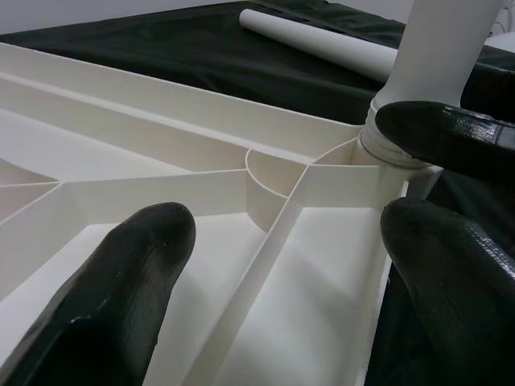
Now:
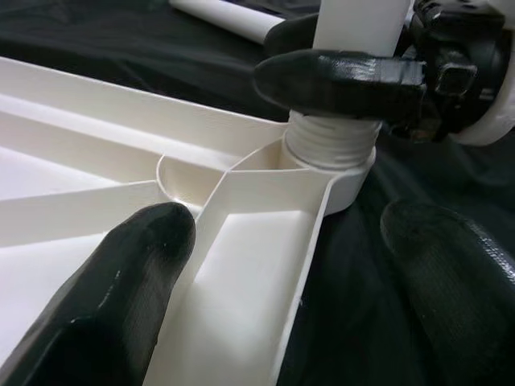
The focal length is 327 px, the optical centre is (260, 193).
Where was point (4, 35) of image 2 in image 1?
[103, 52]
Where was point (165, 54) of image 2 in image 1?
[238, 67]
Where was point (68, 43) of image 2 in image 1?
[154, 58]
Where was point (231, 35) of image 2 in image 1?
[299, 51]
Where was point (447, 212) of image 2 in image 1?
on the gripper
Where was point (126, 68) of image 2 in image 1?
[205, 80]
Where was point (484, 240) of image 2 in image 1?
on the gripper
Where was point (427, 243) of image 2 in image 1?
on the gripper
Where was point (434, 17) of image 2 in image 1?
out of view
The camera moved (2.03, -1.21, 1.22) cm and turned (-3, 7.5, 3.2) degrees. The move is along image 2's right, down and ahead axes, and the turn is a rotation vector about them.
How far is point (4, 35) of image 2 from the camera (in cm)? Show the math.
Same point in image 1: (103, 52)
Lens distortion: small
Without the rotation = (103, 52) rotated by (3, -7.5, -3.2) degrees = (32, 30)
Disparity in x = 32 - 4 = 28 px
Pixels from centre = 32 - 260 = -228 px
Depth = (focal length · move right - pixels from centre · move ahead) / disparity = (327 · 2.03 - (-228) · 1.22) / 28 = (663.81 - (-278.16)) / 28 = 941.97 / 28 = 33.6 cm
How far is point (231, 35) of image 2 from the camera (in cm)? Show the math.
Same point in image 1: (299, 51)
Lens distortion: small
Without the rotation = (299, 51) rotated by (3, -7.5, -3.2) degrees = (248, 30)
Disparity in x = 248 - 231 = 17 px
Pixels from centre = 248 - 260 = -12 px
Depth = (focal length · move right - pixels from centre · move ahead) / disparity = (327 · 2.03 - (-12) · 1.22) / 17 = (663.81 - (-14.64)) / 17 = 678.45 / 17 = 39.9 cm
